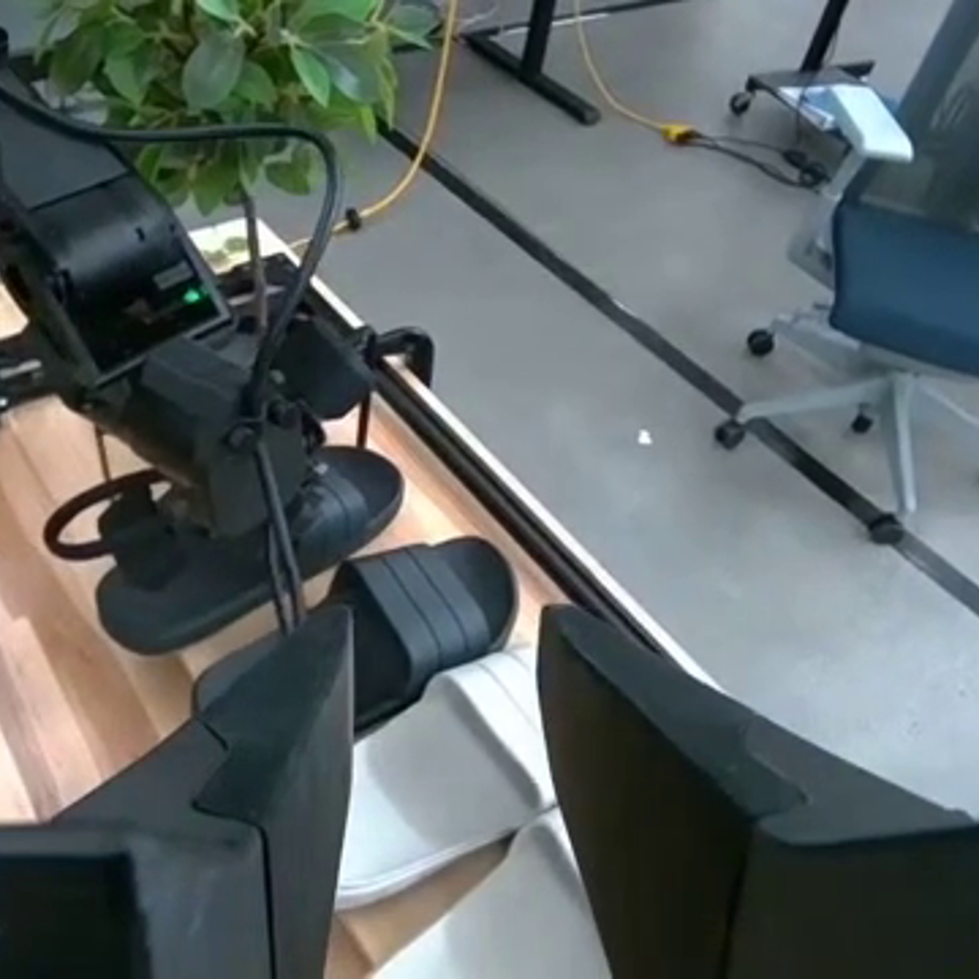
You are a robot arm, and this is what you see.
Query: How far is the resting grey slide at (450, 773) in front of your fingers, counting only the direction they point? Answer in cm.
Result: Approx. 32.7cm.
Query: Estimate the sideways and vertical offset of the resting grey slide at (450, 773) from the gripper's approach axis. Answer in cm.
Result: Right 3.5cm and down 27.9cm.
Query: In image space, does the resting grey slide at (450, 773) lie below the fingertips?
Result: Yes.
